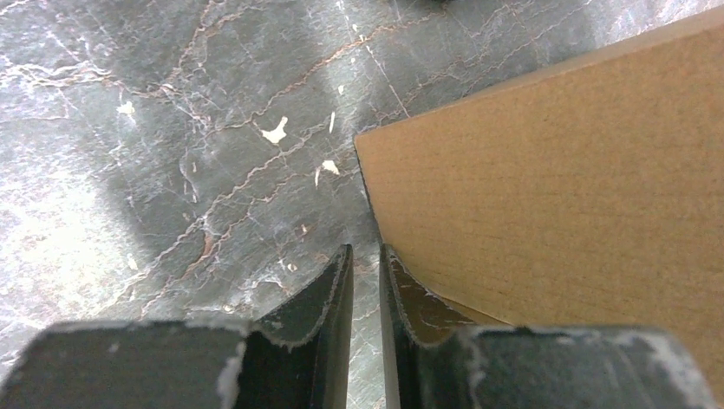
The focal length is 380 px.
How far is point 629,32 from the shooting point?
9.42 inches

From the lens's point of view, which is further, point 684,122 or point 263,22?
point 263,22

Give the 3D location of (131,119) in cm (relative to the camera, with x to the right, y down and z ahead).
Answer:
(-7.0, -2.6, 11.4)

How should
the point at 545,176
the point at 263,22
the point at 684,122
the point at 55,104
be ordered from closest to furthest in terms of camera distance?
the point at 684,122, the point at 545,176, the point at 55,104, the point at 263,22

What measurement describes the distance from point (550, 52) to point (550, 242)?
6.47 inches

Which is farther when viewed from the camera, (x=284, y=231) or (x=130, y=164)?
(x=284, y=231)

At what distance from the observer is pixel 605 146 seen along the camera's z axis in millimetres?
66

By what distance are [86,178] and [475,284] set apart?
0.119 metres

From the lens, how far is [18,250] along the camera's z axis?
106 millimetres

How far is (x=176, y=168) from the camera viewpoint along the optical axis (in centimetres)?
12.2

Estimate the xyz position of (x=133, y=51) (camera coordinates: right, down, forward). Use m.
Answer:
(-0.068, -0.045, 0.112)

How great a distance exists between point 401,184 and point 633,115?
0.257 feet

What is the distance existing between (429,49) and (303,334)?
0.455 ft

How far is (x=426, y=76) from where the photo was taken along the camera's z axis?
0.541ft

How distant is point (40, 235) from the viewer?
0.353 ft

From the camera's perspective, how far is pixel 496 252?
99 millimetres

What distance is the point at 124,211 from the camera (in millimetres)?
117

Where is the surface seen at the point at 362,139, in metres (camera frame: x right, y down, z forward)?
(0.000, -0.025, 0.147)

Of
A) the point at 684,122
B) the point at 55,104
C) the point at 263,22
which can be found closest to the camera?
the point at 684,122

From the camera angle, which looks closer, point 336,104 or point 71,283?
point 71,283

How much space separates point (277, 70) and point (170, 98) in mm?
36

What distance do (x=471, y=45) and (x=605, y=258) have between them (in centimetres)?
13.5

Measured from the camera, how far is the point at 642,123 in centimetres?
5.9
